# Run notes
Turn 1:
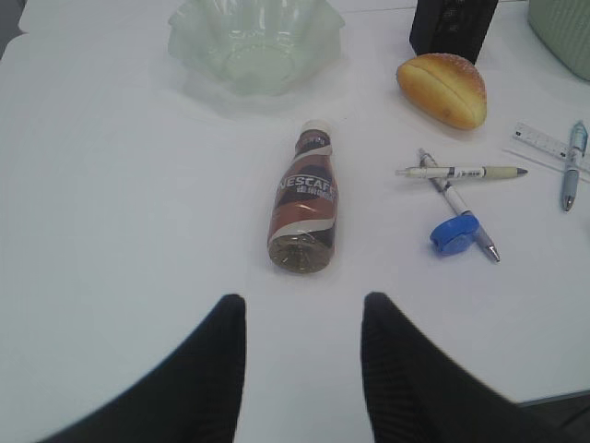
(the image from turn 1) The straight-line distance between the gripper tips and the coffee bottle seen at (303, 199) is 26.8cm.
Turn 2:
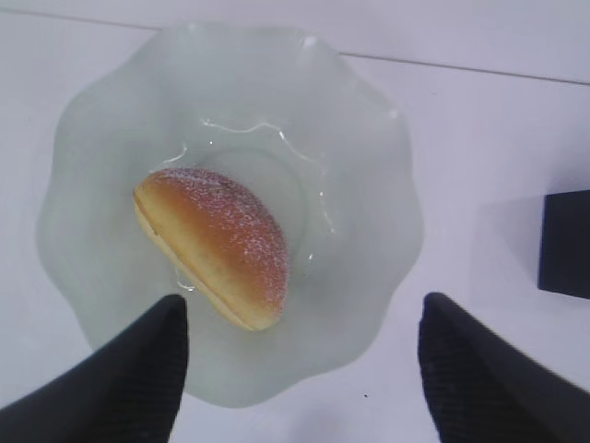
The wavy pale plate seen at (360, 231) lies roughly 18.8cm from the fingertips.
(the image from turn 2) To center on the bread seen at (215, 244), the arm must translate left.
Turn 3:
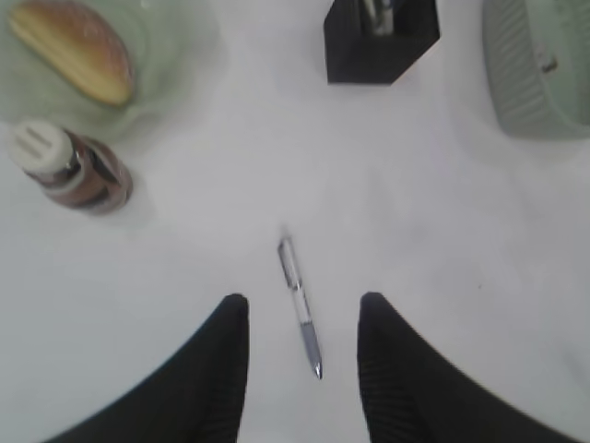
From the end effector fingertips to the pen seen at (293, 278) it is 31.0cm.
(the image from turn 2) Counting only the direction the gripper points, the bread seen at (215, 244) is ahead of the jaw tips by 12.0cm.
